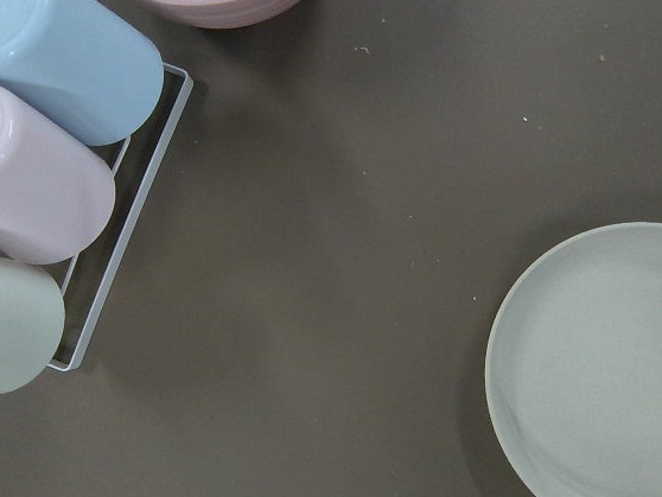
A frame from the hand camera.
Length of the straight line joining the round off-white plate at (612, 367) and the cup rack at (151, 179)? roughly 33.9cm
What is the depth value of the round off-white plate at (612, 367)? roughly 36.8cm
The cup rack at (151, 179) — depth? roughly 38.9cm
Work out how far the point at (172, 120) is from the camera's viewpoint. roughly 38.9cm
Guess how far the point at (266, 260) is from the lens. roughly 38.3cm
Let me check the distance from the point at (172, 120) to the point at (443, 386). roughly 26.3cm
